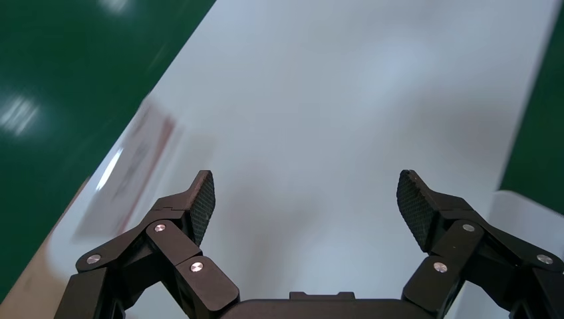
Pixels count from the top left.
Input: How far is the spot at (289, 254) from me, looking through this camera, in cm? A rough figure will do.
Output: 44 centimeters
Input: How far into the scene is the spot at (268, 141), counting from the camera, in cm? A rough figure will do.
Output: 47 centimeters
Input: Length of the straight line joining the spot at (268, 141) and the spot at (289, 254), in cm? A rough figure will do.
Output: 18 centimeters
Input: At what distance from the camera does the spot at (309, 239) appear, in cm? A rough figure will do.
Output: 45 centimeters
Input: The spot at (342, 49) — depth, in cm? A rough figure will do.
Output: 51 centimeters
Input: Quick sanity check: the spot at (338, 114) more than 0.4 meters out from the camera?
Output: yes
